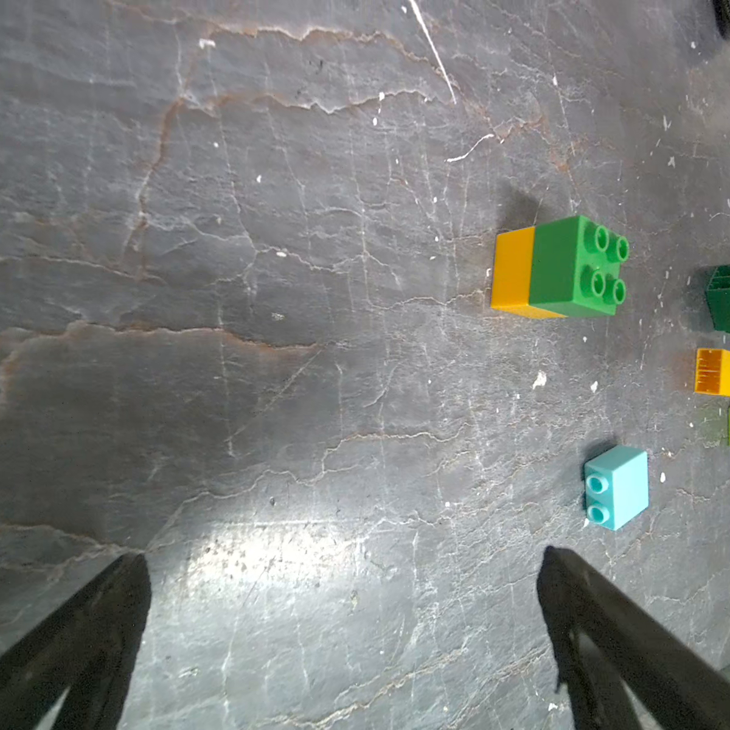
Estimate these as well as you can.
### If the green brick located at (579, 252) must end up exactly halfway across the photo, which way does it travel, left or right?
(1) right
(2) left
2

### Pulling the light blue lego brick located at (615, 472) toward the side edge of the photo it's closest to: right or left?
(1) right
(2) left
1

